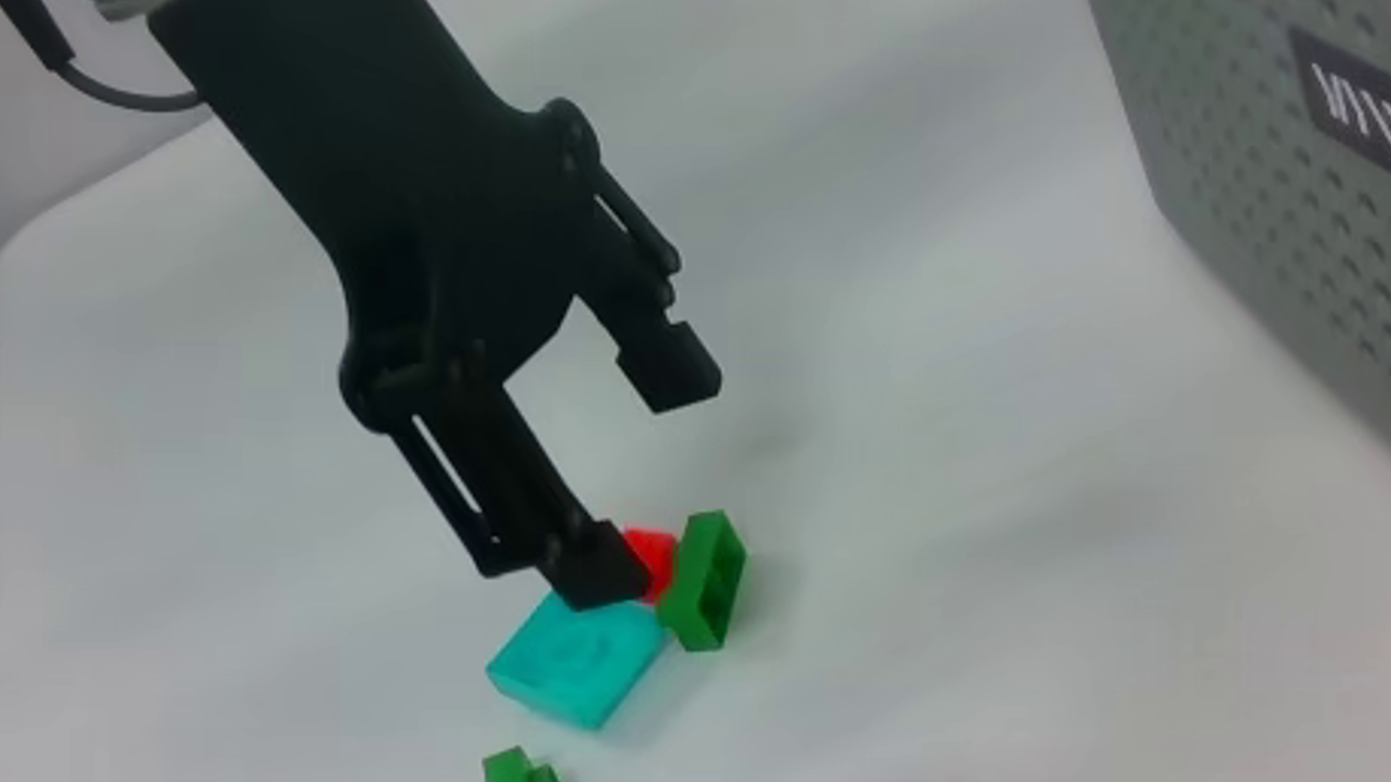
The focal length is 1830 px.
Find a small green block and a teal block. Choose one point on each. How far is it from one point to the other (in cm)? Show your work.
Small green block: pixel (710, 556), depth ≈ 42.3 cm
Teal block: pixel (571, 662), depth ≈ 42.3 cm
Difference across the image ≈ 4.0 cm
Depth difference = 42.3 − 42.3 = 0.0 cm
Distance = √(difference across the image² + depth difference²) = √(4.0² + 0.0²) = 4.0 cm
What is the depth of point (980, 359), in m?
0.454
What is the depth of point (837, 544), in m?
0.428
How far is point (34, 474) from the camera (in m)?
0.629
